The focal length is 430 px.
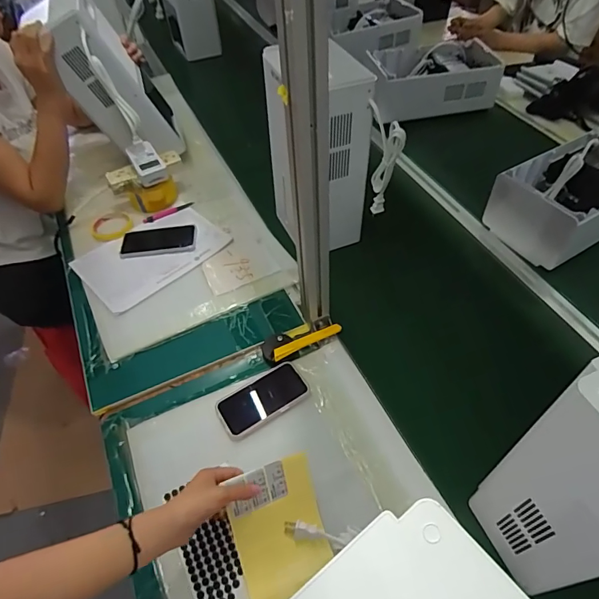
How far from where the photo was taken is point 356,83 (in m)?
0.70

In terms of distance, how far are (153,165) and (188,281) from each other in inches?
11.23

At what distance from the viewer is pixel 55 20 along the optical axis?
0.91 metres

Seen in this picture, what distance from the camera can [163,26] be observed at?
176.0 centimetres

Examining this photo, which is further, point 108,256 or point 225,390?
point 108,256

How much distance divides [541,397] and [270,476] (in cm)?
42.2

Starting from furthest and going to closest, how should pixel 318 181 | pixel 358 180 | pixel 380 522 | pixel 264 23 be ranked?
1. pixel 264 23
2. pixel 358 180
3. pixel 318 181
4. pixel 380 522

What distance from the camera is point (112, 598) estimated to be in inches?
54.28

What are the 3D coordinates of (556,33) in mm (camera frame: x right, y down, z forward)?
(881, -906, 1484)

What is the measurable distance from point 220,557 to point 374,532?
39.6cm

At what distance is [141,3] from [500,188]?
1246 mm

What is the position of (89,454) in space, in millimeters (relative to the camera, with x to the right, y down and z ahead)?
(-719, 536, 1497)

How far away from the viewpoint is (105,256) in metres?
0.98

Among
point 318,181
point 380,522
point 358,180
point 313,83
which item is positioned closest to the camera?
point 380,522

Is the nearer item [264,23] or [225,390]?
[225,390]

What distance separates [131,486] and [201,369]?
0.708 ft

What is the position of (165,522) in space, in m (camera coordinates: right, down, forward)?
(-0.148, 0.248, 0.473)

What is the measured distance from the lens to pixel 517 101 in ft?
4.31

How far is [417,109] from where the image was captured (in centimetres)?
124.7

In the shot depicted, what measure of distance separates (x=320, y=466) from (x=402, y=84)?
102.2cm

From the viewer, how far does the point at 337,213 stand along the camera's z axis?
35.23 inches

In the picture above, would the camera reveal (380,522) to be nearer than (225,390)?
Yes

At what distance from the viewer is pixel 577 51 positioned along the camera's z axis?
1.59m
